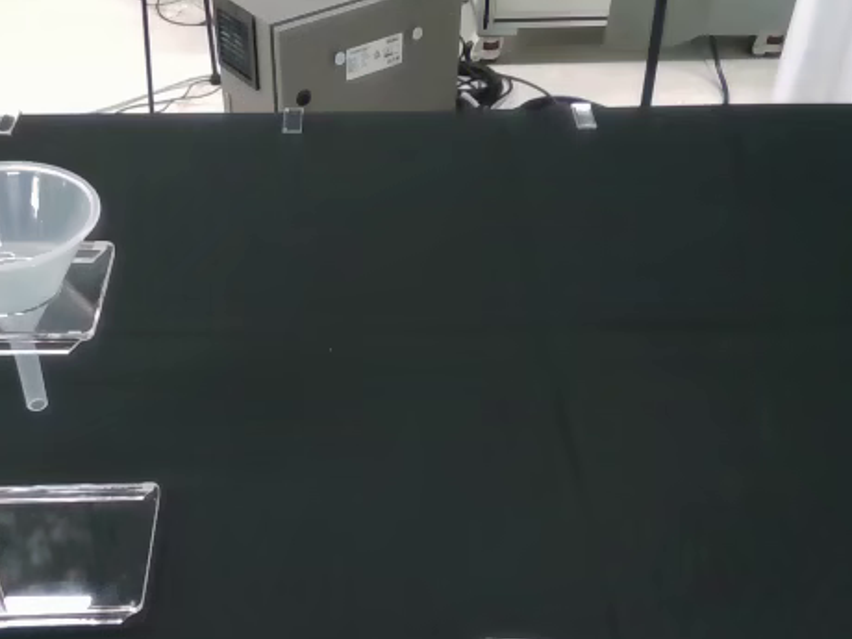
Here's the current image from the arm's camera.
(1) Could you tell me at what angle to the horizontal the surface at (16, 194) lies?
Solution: around 58 deg
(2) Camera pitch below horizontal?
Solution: around 37 deg
